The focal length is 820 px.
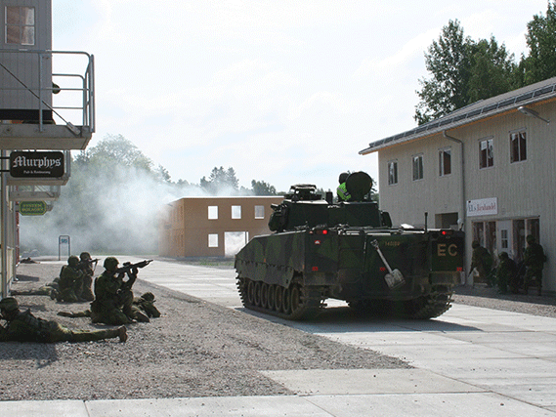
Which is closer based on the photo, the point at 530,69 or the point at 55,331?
the point at 55,331

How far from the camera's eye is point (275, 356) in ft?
32.6

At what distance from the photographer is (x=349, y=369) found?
29.6ft

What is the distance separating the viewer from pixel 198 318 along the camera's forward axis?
14.7m

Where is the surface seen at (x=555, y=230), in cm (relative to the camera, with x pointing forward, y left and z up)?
(2163, -736, -60)

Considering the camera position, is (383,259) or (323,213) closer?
(383,259)

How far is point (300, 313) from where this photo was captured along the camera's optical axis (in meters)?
14.8

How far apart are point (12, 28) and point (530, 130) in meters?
14.7

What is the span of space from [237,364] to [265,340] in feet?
7.86

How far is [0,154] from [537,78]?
3933cm

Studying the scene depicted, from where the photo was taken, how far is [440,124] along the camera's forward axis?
27.7m

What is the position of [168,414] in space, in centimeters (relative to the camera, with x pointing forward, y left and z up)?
(653, 87, -163)

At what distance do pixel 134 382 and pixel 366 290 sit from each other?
754cm

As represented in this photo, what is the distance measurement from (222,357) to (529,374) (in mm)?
3499

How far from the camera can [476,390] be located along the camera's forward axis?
307 inches

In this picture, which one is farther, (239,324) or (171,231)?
(171,231)

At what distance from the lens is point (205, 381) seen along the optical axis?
806 cm

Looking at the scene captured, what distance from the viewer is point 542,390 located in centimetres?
783

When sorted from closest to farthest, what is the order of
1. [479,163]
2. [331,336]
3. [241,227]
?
1. [331,336]
2. [479,163]
3. [241,227]

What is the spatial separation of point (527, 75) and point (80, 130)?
41923 mm

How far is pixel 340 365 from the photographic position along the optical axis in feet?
30.6

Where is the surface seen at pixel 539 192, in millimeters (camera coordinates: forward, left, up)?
(22478, -7217, 431)

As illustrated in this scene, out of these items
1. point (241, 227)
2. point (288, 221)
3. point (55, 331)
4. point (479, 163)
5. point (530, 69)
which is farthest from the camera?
point (241, 227)
